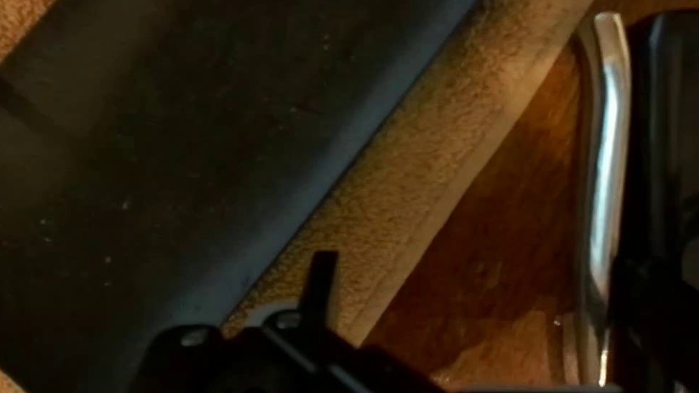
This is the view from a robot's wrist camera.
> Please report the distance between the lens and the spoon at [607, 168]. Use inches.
6.1 in
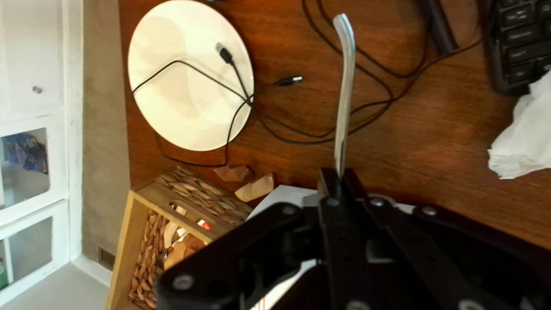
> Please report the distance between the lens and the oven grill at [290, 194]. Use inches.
17.4 in
